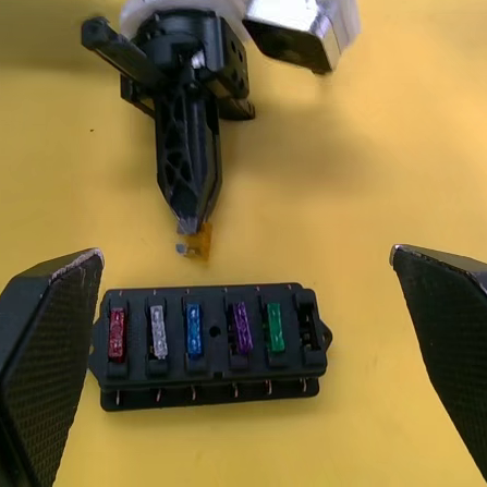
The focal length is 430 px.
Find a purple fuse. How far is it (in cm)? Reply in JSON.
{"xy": [245, 344], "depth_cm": 16.3}
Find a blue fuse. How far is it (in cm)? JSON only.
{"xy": [194, 342], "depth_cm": 16.3}
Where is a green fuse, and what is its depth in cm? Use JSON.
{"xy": [274, 307], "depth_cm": 17.2}
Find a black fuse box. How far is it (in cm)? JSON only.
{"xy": [218, 344], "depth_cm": 16.6}
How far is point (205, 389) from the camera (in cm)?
17.4
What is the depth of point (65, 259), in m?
0.09
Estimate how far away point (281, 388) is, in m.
0.17
